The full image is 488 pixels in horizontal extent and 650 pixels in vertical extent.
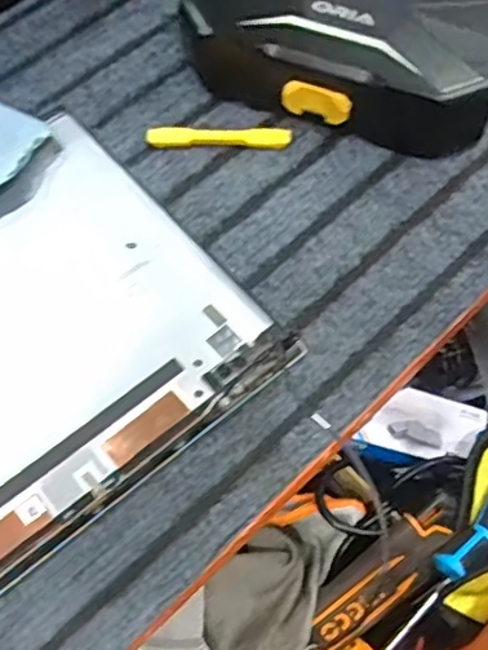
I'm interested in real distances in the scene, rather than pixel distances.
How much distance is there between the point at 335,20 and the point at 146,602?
317mm

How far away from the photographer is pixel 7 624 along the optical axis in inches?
12.00

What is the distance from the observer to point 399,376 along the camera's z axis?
357 mm

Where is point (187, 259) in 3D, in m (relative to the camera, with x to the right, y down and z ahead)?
(-0.029, -0.034, 0.391)

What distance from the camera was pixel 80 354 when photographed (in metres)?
0.378

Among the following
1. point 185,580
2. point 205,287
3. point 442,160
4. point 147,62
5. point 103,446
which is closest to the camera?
point 185,580

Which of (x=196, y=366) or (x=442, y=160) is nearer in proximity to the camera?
(x=196, y=366)

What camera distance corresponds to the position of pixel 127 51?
47.7 cm

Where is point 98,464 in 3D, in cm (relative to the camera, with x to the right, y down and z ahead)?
(-6.8, 6.6, 33.7)

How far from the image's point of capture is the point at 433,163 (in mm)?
420

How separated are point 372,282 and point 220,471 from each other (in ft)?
0.426

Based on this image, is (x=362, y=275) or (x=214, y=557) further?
(x=362, y=275)

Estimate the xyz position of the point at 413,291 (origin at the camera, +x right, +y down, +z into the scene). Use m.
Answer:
(0.090, -0.017, 0.377)

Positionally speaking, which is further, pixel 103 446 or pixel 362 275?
pixel 362 275

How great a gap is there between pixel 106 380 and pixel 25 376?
0.149ft

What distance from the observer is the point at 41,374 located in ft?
1.237

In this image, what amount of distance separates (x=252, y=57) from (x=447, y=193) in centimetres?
13.5

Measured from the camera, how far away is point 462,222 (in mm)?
398

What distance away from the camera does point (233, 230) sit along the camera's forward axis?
0.403 m

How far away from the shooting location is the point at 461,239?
39.2cm

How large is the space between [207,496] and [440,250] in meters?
0.183

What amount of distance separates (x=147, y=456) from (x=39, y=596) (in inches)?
3.03

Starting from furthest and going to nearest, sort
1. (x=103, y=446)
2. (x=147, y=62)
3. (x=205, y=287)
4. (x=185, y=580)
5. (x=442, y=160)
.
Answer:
(x=147, y=62) > (x=442, y=160) > (x=205, y=287) > (x=103, y=446) > (x=185, y=580)
